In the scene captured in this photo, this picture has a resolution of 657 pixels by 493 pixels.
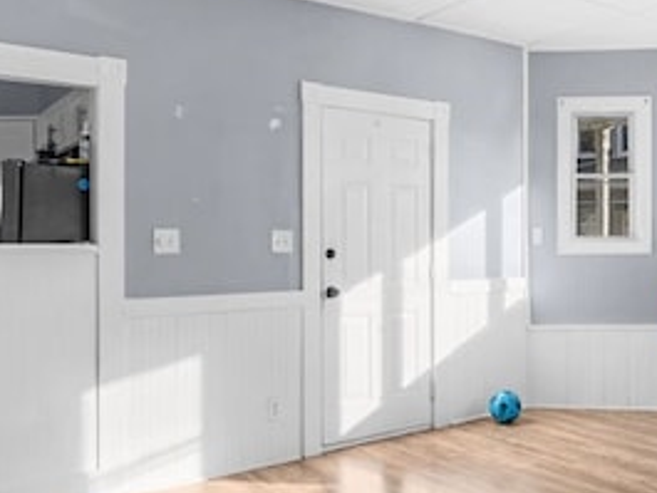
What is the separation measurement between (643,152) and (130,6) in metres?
3.58

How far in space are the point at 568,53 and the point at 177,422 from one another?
377cm

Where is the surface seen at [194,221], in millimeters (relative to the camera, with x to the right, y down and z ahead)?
(-681, -132, 4336)

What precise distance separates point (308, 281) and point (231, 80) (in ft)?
4.02

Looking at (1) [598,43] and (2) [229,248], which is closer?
(2) [229,248]

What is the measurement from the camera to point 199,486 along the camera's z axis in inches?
167

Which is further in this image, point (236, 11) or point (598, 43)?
point (598, 43)

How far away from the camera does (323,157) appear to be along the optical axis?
474 cm

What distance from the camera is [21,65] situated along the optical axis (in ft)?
12.7

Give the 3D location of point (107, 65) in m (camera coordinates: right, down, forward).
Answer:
(-1.05, -0.90, 4.09)

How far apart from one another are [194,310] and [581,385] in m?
2.95

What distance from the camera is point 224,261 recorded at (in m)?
4.42

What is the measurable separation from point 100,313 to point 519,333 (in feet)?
9.69

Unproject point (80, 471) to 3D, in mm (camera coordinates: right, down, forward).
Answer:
(-1154, 1096, 4005)

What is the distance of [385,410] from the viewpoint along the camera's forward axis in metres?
4.98

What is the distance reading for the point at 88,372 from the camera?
4.04 metres

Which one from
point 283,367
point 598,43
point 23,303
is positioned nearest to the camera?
point 23,303

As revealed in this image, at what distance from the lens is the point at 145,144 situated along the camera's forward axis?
420cm

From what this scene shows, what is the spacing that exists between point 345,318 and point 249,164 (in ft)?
3.66

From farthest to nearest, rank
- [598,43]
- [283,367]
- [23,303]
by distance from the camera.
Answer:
1. [598,43]
2. [283,367]
3. [23,303]

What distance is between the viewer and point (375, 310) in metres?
4.94

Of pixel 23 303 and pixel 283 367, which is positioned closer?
pixel 23 303

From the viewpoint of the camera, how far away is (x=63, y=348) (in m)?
3.98
